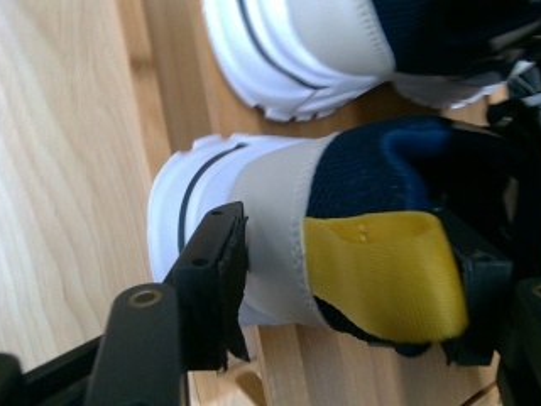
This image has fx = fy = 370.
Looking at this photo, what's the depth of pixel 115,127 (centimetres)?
32.6 cm
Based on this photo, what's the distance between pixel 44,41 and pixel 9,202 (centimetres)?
13.0 cm
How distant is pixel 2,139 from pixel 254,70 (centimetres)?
24.2 cm
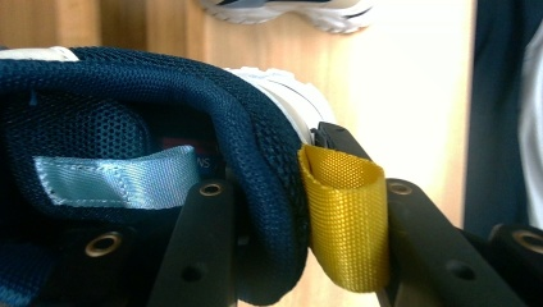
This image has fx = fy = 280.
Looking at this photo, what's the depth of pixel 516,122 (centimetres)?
34.4 cm
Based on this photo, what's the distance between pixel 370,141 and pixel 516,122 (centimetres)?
18.9 cm
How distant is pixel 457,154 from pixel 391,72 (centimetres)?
12.3 cm
